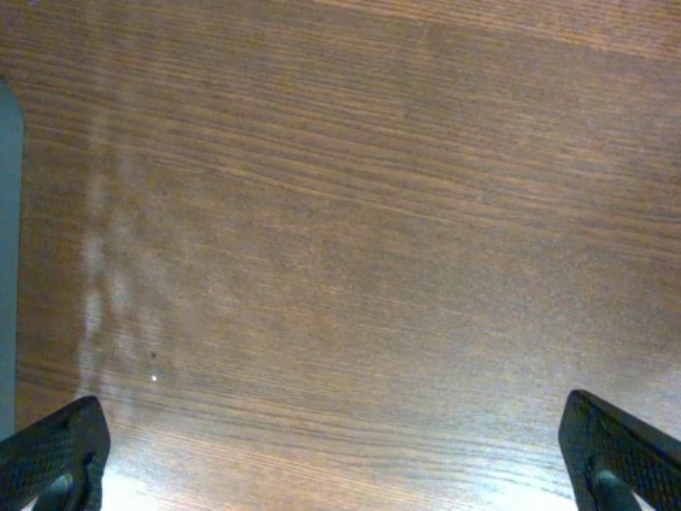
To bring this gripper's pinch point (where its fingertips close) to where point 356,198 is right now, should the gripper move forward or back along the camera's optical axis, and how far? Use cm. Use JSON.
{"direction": "forward", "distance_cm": 17.6}

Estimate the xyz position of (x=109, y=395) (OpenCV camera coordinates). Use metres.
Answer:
(-0.156, 0.095, 0.309)

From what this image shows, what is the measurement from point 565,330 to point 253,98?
9.03 inches

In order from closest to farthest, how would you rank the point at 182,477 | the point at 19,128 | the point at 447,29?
the point at 447,29, the point at 19,128, the point at 182,477

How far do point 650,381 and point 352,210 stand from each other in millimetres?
207

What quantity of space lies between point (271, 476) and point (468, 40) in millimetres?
297

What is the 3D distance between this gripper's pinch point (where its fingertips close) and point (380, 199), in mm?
189

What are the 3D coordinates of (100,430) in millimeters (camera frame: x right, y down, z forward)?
(-50, 36, 94)

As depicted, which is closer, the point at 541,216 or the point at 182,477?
the point at 541,216

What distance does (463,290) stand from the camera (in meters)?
0.276

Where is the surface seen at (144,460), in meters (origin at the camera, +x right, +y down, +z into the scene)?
(-0.136, 0.142, 0.316)

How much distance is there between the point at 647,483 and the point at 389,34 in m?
0.242

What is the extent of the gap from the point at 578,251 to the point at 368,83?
15.5 cm

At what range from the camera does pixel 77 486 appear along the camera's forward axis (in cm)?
8.6

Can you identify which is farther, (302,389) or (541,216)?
(302,389)

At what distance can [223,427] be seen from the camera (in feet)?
1.004

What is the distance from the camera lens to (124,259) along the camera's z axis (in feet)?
0.951

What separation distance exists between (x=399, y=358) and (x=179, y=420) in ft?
0.505

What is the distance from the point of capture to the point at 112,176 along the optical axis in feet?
0.921

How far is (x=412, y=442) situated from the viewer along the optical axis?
297mm

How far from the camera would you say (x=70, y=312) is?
300mm

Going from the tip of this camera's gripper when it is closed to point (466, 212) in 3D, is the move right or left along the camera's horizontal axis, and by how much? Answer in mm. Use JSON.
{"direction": "right", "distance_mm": 74}

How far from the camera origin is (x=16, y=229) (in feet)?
0.939

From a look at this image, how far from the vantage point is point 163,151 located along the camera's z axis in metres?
0.275

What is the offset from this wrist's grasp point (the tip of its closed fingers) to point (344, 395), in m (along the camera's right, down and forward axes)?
(0.004, 0.055, 0.200)

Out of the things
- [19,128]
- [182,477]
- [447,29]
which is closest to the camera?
[447,29]

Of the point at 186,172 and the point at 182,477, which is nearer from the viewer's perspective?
the point at 186,172
